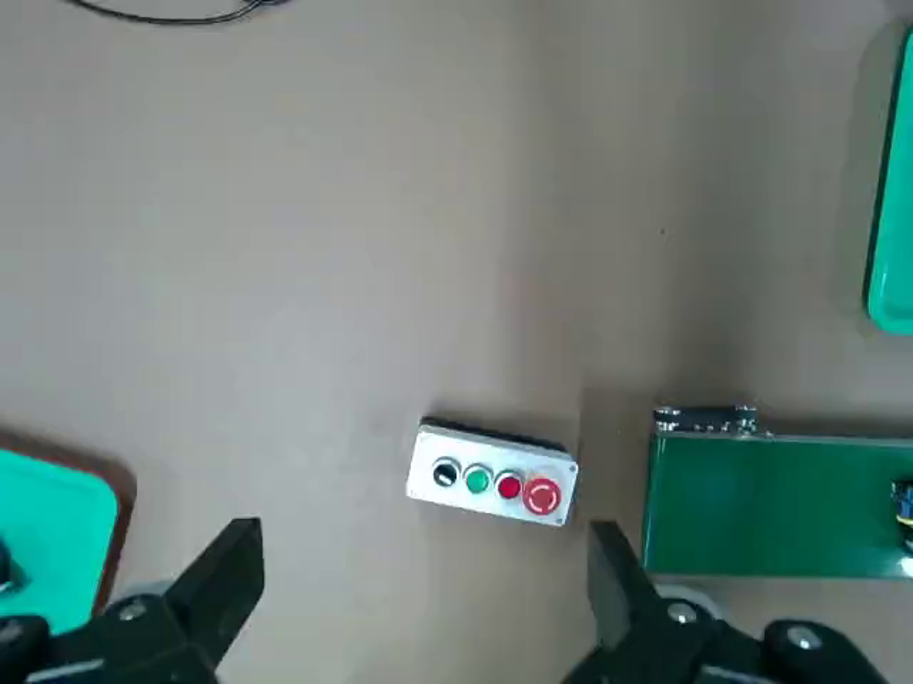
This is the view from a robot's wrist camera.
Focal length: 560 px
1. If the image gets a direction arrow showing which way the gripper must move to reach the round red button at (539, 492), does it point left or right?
right
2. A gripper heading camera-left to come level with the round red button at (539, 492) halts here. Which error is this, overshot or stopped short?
overshot
